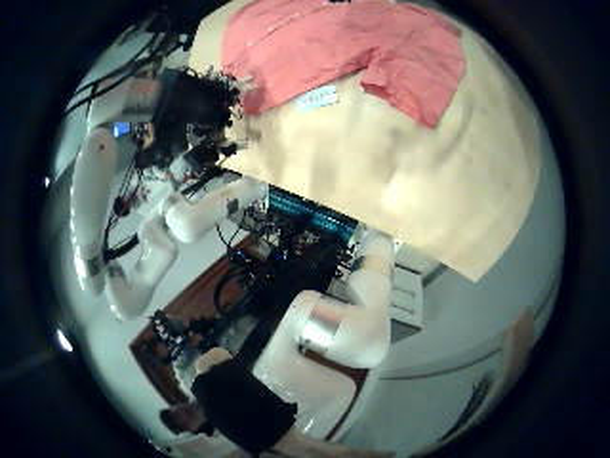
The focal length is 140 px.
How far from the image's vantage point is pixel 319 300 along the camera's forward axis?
0.684 ft

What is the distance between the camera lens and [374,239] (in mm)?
323

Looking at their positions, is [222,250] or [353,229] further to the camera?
[222,250]

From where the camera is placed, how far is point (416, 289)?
881 millimetres

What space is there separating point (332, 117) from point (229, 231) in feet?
6.689

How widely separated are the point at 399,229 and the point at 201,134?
1.568 feet

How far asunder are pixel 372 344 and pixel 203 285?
1690 mm

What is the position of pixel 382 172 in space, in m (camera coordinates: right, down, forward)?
(0.166, -0.106, 0.259)

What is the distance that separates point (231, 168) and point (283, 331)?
519 millimetres

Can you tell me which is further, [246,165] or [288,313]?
[246,165]

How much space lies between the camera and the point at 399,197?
0.867ft

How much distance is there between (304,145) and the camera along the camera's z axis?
312 millimetres

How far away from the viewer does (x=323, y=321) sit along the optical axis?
0.584 feet

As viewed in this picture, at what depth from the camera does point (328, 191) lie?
0.345 meters

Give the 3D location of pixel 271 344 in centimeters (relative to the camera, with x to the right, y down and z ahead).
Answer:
(-4.4, 18.1, 17.7)

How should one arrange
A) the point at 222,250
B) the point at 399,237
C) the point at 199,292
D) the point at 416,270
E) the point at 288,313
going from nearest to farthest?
the point at 288,313
the point at 399,237
the point at 416,270
the point at 199,292
the point at 222,250

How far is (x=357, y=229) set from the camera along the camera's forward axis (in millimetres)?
401

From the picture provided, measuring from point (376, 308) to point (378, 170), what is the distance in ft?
0.833

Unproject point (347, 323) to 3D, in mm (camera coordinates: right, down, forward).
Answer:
(65, 135, 169)

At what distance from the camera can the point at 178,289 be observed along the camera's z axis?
114.1cm

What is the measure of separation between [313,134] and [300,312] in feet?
1.125

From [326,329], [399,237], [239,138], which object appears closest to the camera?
[326,329]

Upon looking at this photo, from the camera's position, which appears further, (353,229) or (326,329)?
(353,229)
